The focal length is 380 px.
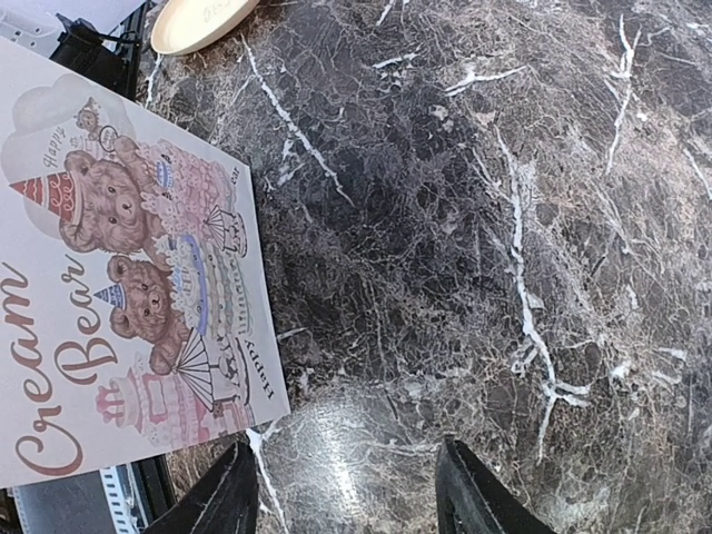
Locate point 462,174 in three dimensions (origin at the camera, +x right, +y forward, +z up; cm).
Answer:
(8.2, 25.4, 6.6)

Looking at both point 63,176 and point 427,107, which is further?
point 427,107

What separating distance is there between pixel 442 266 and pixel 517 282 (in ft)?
0.17

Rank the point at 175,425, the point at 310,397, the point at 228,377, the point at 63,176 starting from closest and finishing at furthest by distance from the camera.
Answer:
the point at 63,176 → the point at 175,425 → the point at 228,377 → the point at 310,397

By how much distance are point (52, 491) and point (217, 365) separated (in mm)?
456

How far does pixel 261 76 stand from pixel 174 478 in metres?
0.40

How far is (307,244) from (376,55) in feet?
0.59

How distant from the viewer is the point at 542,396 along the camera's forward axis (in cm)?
20.7

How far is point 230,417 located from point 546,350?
0.20 meters

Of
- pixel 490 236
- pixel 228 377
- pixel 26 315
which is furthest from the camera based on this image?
pixel 490 236

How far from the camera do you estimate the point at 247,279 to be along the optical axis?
0.27 m

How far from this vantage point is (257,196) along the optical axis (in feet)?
1.03

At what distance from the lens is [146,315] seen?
170mm

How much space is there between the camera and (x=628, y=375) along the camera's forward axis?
0.618 ft

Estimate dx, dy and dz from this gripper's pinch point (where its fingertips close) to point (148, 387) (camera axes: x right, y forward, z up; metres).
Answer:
(-0.093, 0.064, -0.004)

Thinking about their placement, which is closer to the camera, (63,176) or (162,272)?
(63,176)

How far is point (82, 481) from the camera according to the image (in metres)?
0.34

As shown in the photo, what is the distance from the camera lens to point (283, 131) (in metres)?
0.32

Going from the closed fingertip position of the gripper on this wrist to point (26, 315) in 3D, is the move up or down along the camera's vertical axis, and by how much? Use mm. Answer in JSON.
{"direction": "up", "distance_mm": 34}

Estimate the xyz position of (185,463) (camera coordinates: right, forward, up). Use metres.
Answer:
(-0.145, 0.293, -0.176)

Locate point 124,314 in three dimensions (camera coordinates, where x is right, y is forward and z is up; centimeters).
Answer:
(-10.4, 15.7, -2.2)

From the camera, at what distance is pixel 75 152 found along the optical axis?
14.6 cm

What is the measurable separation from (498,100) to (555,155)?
0.06 m

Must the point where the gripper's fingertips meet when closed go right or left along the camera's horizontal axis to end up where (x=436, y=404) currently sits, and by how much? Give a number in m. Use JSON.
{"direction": "right", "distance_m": 0.058}

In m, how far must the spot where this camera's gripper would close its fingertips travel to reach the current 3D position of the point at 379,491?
0.17

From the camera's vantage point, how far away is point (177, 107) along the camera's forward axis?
39.1 centimetres

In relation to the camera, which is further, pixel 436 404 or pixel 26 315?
pixel 436 404
